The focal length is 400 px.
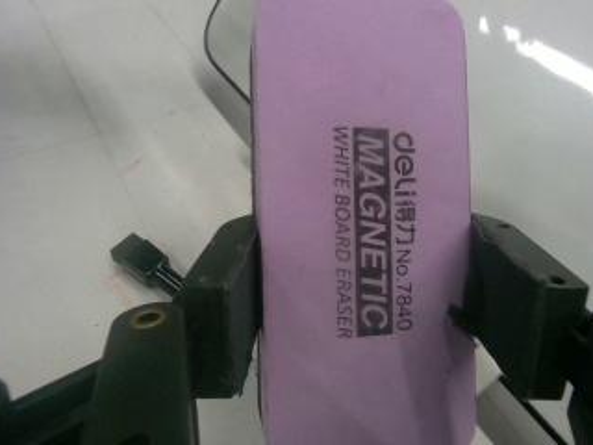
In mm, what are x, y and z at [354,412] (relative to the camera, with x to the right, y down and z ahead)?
(12, 40, 83)

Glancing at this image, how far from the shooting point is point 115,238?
22.0 centimetres

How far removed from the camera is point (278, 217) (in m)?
0.08

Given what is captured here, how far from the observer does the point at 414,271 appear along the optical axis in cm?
8.3

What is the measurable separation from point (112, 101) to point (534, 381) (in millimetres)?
311

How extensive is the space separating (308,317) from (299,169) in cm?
3.0

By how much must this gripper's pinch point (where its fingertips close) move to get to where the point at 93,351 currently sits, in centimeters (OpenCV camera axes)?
(-10.4, 4.7, 6.8)

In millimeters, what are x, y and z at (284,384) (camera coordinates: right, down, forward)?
(-2, 34, 85)

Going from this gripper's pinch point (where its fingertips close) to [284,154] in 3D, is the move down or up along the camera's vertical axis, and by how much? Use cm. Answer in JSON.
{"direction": "up", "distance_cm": 2.2}

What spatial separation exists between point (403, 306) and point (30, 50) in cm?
37.5

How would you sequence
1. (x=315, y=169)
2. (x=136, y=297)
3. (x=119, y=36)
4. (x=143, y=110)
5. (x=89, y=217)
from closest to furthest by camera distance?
(x=315, y=169) < (x=136, y=297) < (x=89, y=217) < (x=143, y=110) < (x=119, y=36)

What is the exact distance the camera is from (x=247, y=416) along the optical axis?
164 millimetres

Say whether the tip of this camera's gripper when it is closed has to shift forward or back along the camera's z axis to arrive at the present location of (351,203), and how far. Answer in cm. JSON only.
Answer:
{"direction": "back", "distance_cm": 3.1}

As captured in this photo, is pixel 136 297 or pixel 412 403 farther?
pixel 136 297

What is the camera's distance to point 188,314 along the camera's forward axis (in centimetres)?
6.9

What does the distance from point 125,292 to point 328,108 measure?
6.18 inches

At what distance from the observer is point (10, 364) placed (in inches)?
6.91

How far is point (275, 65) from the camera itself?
0.271 ft

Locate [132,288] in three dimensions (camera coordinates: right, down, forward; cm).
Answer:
(-7.8, 3.2, 19.9)

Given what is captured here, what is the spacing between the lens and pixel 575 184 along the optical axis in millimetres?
256

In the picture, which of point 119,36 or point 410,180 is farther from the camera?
point 119,36

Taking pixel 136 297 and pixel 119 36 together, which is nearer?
pixel 136 297

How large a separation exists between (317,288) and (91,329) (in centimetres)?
14.6

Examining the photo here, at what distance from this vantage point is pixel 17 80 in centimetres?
30.7

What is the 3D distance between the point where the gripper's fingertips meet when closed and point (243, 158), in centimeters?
16.7

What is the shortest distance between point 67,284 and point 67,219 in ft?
0.14

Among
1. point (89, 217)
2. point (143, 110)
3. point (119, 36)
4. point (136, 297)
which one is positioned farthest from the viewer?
point (119, 36)
